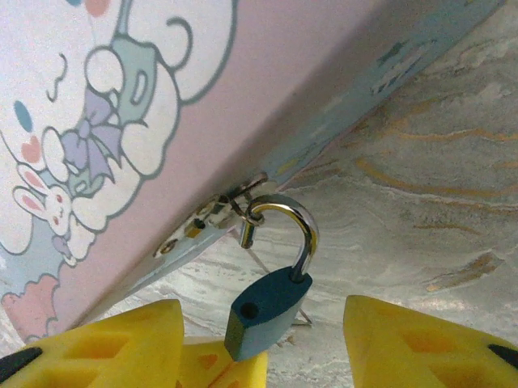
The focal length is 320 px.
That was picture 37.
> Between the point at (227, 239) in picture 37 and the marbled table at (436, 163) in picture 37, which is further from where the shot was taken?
the point at (227, 239) in picture 37
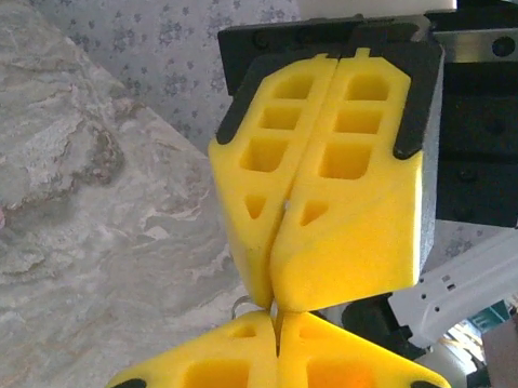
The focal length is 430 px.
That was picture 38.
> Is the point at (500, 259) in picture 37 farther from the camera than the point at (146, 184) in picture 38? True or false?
false
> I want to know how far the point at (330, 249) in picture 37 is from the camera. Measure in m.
around 0.123m
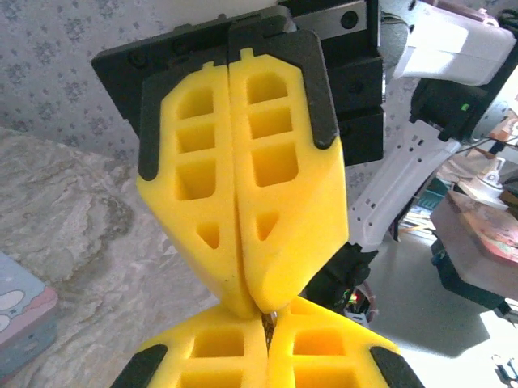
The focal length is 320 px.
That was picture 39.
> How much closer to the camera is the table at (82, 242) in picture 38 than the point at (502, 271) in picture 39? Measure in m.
0.152m
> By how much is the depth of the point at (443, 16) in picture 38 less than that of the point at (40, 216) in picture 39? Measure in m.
0.385m
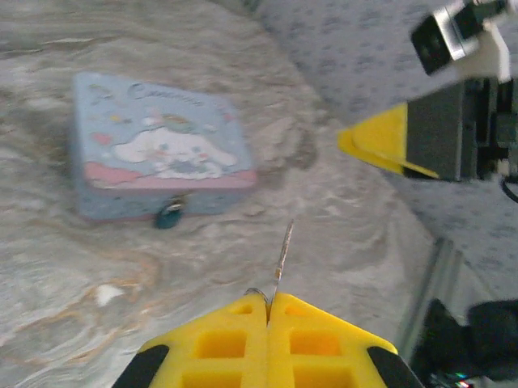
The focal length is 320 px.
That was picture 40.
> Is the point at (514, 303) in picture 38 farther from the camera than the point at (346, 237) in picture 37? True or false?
true
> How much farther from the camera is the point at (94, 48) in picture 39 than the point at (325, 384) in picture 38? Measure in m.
0.571m
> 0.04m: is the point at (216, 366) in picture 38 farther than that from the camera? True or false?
true
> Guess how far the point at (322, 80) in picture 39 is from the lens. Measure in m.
around 0.080m
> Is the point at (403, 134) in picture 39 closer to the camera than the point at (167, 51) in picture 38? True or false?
true
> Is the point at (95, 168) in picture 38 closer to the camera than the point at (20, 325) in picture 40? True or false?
false
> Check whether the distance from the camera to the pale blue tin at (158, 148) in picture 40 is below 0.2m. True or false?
false
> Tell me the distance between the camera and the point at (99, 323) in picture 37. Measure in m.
around 0.076m
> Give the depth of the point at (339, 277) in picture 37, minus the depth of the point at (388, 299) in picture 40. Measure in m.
-0.377m
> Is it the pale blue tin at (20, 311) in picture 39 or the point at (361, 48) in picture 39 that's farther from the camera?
the pale blue tin at (20, 311) in picture 39
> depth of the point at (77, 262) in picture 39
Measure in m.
around 0.465m
